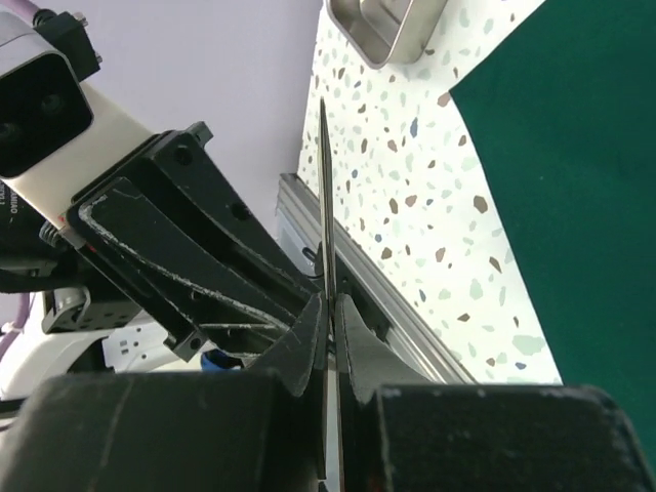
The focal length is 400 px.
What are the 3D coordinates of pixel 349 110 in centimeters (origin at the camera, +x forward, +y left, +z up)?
(56.0, -1.8, 19.8)

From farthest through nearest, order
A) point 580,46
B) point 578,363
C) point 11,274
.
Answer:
point 578,363, point 580,46, point 11,274

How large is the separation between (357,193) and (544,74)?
0.30 m

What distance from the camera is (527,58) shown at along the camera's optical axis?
1.044 ft

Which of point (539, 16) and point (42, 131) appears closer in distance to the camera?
point (42, 131)

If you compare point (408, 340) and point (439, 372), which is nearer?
point (439, 372)

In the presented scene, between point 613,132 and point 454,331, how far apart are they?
0.25m

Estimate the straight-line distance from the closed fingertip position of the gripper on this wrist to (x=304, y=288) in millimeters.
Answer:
25

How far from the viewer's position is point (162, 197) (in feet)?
0.56

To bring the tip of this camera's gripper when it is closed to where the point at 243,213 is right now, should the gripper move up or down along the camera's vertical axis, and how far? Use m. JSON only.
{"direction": "up", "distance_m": 0.035}

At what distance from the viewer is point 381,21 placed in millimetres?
466

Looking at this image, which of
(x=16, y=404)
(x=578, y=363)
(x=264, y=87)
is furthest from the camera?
(x=264, y=87)

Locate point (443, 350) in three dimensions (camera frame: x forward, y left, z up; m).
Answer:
(0.467, -0.124, -0.113)

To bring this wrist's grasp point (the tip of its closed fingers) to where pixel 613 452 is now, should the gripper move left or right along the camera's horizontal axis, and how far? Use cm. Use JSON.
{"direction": "right", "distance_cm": 2.2}

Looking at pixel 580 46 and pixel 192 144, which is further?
pixel 580 46

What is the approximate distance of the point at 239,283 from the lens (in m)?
0.17

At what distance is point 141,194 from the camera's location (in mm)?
167

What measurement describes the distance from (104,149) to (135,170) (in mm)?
20

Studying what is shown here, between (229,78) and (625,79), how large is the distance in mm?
533

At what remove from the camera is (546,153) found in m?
0.32

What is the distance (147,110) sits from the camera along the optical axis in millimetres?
600

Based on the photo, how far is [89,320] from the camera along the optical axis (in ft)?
0.94

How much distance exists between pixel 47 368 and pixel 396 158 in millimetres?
425

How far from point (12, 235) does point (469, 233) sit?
35.9cm

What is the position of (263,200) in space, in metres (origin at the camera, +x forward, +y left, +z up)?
(0.811, 0.145, 0.104)

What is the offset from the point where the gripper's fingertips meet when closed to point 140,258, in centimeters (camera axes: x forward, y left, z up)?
(1.0, 7.6, 1.5)

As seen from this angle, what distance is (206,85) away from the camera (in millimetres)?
617
